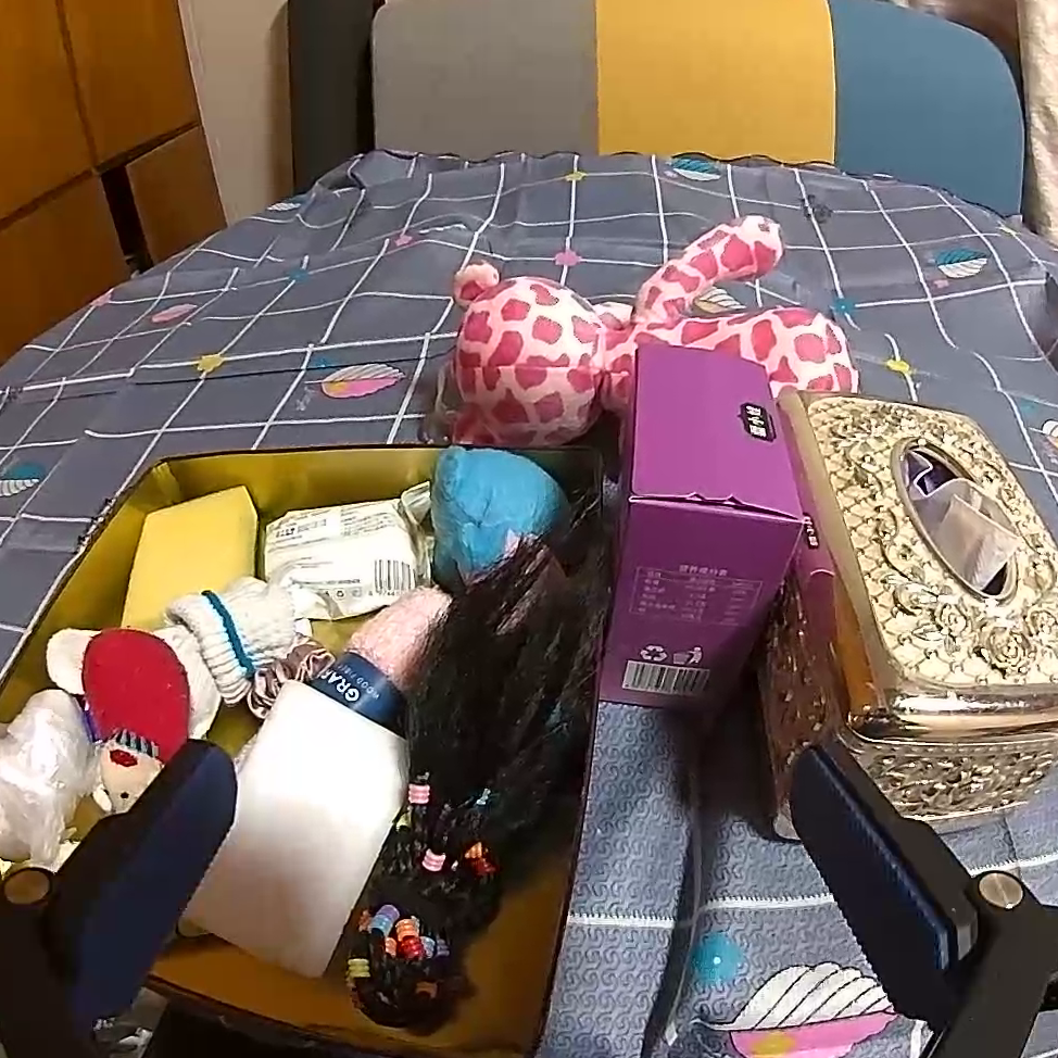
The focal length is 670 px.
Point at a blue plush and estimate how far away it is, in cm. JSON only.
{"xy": [491, 505], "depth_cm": 29.4}
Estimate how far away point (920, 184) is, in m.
0.82
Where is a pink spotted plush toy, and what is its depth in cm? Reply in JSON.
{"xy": [572, 342], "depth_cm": 35.0}
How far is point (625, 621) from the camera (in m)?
0.25
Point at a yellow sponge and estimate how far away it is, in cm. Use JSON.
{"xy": [192, 549], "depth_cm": 33.9}
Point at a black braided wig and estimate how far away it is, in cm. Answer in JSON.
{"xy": [475, 712], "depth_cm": 21.0}
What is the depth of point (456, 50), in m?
0.86
